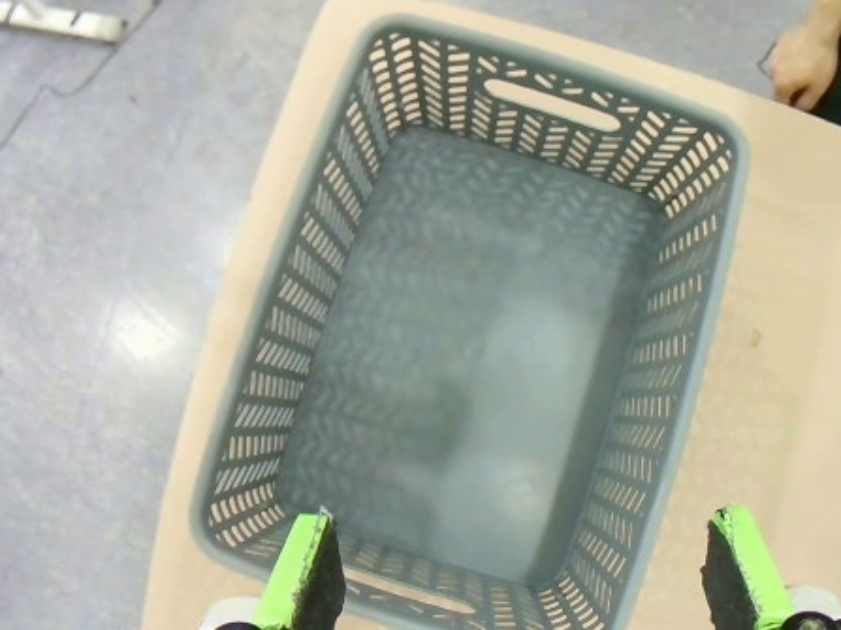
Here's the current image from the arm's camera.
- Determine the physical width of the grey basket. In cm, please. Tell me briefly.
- To fit around the grey basket, the fingers should spread 22.6 centimeters.
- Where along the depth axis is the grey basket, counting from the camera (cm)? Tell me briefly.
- The grey basket sits 44.5 centimeters from the camera.
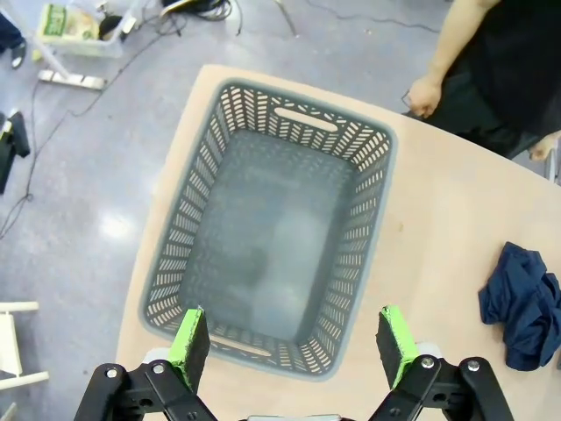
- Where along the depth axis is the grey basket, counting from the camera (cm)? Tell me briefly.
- The grey basket sits 45.1 centimeters from the camera.
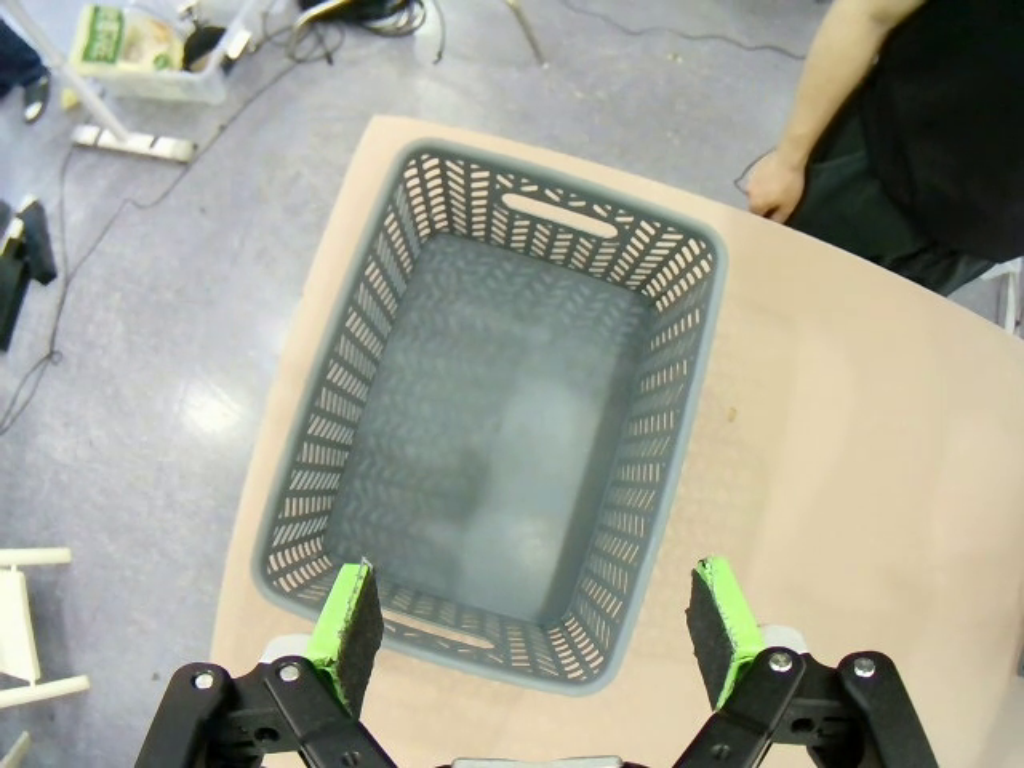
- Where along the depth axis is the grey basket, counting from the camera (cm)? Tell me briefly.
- The grey basket sits 45.2 centimeters from the camera.
